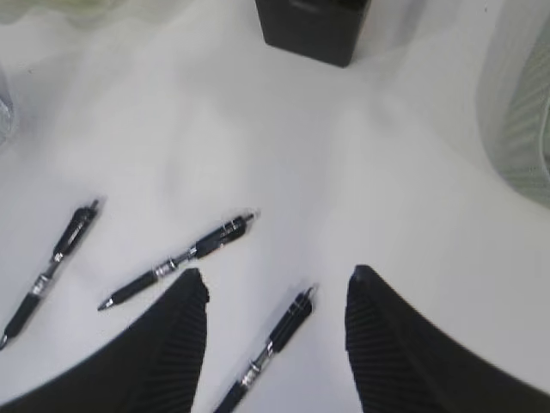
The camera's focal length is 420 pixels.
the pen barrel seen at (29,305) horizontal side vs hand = Left.
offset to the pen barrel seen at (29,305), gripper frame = Left 19.5 cm, down 15.5 cm, forward 18.3 cm.
